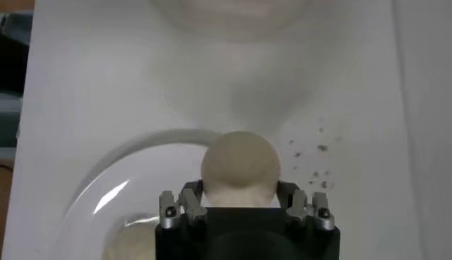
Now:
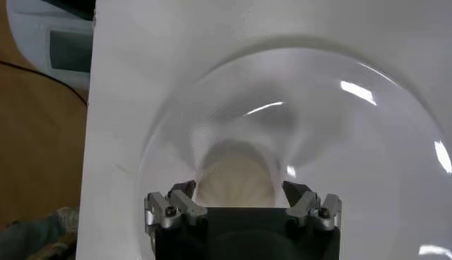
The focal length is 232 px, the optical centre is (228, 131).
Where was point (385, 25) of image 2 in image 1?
[226, 126]
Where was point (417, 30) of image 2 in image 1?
[245, 128]
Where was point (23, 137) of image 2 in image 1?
out of view
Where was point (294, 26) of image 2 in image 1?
[167, 131]
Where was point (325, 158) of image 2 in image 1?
hidden
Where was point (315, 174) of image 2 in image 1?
hidden
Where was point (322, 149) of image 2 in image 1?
hidden
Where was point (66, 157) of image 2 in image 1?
out of view
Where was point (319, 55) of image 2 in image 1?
[179, 153]
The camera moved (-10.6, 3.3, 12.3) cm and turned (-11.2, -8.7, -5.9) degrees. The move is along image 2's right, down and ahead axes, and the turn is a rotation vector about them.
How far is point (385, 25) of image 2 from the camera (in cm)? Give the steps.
Same point in image 1: (226, 126)
Lens distortion: small
With the camera's turn undone = (226, 126) rotated by (11.2, 8.7, 5.9) degrees = (265, 81)
Disparity in x = 265 − 385 = -120 px
Pixels from centre = 265 − 228 = 37 px
Depth = (focal length × move right − pixels from centre × move ahead) ÷ disparity = (232 × (-10.6) − 37 × 12.3) ÷ (-120) = (-2459.2 − 455.1) ÷ (-120) = -2914.3 ÷ (-120) = 24.3 cm
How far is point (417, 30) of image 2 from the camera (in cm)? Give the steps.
Same point in image 1: (245, 128)
Lens distortion: small
With the camera's turn undone = (245, 128) rotated by (11.2, 8.7, 5.9) degrees = (285, 85)
Disparity in x = 285 − 417 = -132 px
Pixels from centre = 285 − 228 = 57 px
Depth = (focal length × move right − pixels from centre × move ahead) ÷ disparity = (232 × (-10.6) − 57 × 12.3) ÷ (-132) = (-2459.2 − 701.1) ÷ (-132) = -3160.3 ÷ (-132) = 23.9 cm
